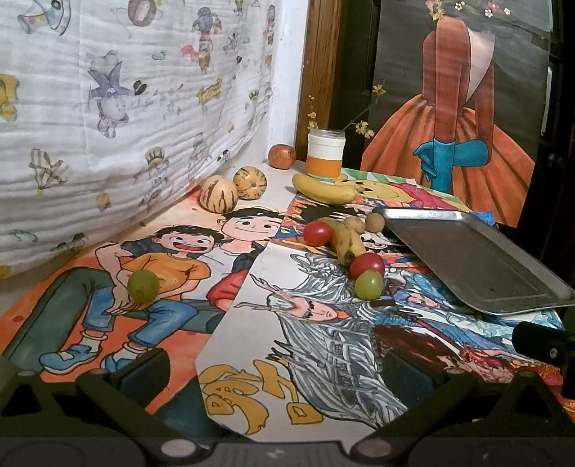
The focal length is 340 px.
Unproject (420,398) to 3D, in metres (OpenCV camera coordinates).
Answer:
(0.045, 0.053, 0.095)

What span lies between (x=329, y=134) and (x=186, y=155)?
409mm

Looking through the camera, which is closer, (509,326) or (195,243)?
(509,326)

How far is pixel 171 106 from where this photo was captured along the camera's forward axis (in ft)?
1.047

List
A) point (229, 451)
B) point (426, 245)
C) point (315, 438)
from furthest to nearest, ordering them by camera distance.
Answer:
point (426, 245)
point (315, 438)
point (229, 451)

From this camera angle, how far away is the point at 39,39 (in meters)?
0.146

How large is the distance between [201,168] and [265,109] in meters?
0.271

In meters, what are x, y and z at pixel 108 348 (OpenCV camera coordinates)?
(-0.112, 0.069, 0.178)

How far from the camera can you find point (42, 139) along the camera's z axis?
176 millimetres

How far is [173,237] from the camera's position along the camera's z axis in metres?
0.343

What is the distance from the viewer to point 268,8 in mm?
538

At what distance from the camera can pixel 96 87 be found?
21.5 centimetres

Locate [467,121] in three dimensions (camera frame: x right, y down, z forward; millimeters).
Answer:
(558, -362, 897)

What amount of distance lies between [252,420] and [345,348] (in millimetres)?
89

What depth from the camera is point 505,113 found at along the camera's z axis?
0.855 meters

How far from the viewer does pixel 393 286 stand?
301 millimetres

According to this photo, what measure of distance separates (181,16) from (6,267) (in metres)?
0.285

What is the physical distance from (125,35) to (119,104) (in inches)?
2.47

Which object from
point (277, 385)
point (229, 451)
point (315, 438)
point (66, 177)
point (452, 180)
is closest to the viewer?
point (229, 451)

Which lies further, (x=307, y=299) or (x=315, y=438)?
(x=307, y=299)

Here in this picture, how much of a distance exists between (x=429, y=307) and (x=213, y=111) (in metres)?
0.350

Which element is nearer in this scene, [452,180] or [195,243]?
[195,243]

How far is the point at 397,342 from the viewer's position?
21.3cm
